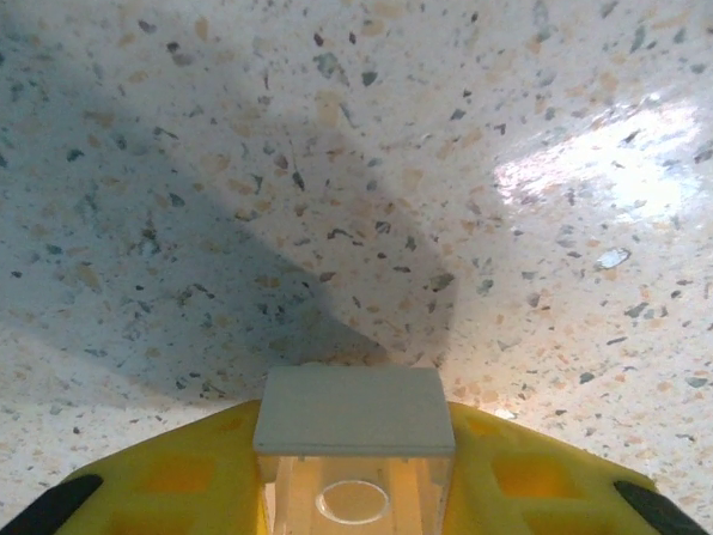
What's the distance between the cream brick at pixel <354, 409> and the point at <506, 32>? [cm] Close to 6.5 cm.
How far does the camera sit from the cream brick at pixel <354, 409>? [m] Approximately 0.083 m.
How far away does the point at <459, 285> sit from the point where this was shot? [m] Depth: 0.085 m.
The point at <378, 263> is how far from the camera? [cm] Looks like 8.3 cm.
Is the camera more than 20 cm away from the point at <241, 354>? no
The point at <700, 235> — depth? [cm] The depth is 8.0 cm.
